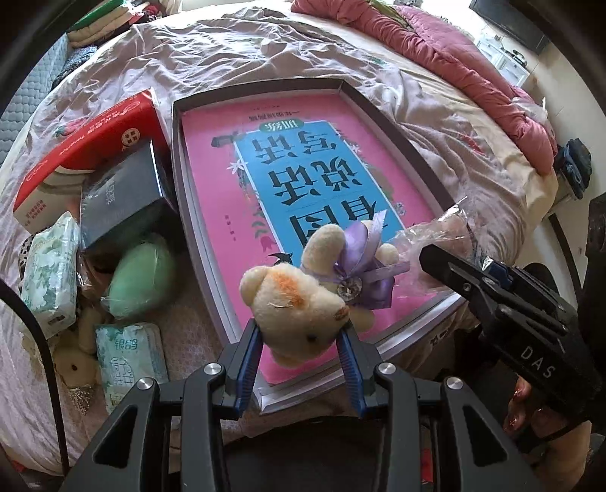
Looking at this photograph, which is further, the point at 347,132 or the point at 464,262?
the point at 347,132

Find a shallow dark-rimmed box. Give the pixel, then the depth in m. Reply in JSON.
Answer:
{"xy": [364, 102], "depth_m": 0.235}

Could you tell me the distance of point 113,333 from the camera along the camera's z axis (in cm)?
11.0

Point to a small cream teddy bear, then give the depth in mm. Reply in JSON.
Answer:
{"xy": [299, 303], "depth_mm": 105}

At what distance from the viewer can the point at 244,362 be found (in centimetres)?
8.4

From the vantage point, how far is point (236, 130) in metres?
0.212

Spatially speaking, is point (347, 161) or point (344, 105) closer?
point (347, 161)

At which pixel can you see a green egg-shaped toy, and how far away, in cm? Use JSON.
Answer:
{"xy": [140, 280], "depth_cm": 12.0}

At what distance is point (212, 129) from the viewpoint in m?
0.208

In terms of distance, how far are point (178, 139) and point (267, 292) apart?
194mm

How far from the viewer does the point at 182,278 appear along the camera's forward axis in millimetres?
160

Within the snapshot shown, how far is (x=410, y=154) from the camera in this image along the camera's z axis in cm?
21.3

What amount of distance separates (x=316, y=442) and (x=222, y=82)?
42.2cm

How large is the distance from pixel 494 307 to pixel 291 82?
31.2 cm

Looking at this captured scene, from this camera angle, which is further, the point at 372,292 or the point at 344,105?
the point at 344,105

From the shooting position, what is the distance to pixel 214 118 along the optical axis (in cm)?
21.2

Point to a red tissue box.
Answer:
(87, 151)

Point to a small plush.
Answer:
[76, 363]

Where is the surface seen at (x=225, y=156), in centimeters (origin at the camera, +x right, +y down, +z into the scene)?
(-7.2, -10.5, 19.9)

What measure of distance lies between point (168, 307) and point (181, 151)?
0.145m

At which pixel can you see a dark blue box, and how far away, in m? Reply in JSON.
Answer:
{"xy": [121, 197], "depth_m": 0.116}

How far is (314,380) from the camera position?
131 mm

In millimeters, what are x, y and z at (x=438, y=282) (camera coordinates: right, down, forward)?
(90, 12, 133)
